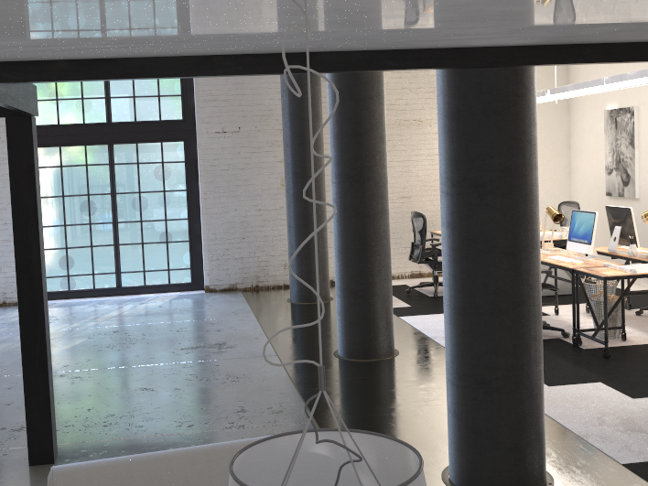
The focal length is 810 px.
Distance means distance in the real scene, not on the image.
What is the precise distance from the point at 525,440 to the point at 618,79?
4.76 m

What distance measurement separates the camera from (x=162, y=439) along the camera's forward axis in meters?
5.49

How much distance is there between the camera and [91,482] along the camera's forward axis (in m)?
2.87

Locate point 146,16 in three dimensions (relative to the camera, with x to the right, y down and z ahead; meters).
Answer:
(-0.51, -0.66, 2.30)

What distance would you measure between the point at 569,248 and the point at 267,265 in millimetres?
4716

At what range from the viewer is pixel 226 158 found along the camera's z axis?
11.5 m

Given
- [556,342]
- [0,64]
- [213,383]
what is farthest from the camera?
[556,342]

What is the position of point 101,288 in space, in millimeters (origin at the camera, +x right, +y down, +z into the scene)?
(-3233, 665, 11627)

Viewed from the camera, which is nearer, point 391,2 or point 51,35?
point 391,2

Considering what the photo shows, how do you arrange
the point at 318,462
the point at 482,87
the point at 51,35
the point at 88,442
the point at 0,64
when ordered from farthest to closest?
the point at 88,442 > the point at 482,87 > the point at 0,64 > the point at 51,35 > the point at 318,462

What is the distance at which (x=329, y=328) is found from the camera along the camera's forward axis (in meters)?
8.92

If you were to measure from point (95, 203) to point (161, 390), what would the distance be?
553 centimetres

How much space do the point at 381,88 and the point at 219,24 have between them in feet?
16.2

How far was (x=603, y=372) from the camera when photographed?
267 inches

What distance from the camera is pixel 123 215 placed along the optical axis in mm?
11640

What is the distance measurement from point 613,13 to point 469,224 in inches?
68.9

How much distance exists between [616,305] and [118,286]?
7.02m

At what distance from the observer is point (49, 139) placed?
37.0 ft

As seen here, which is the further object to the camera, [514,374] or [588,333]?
[588,333]

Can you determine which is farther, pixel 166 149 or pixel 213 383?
pixel 166 149

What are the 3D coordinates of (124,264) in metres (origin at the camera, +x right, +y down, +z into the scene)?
(-2.92, 0.32, 11.71)

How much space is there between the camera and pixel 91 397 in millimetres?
6536

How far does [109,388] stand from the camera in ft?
22.3
